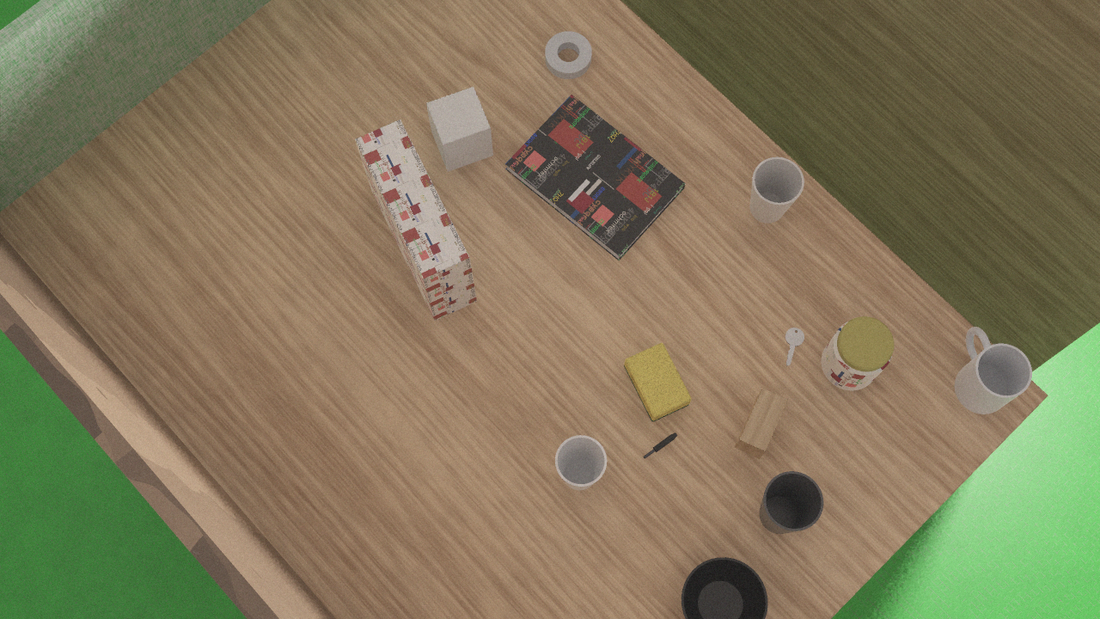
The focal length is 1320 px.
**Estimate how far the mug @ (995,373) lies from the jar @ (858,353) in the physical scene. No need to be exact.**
0.2 m

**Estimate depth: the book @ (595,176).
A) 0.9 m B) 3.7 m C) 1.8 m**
C)

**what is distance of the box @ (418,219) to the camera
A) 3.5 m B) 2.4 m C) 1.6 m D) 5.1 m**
C)

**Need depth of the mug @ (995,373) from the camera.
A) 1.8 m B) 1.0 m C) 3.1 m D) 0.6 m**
A)

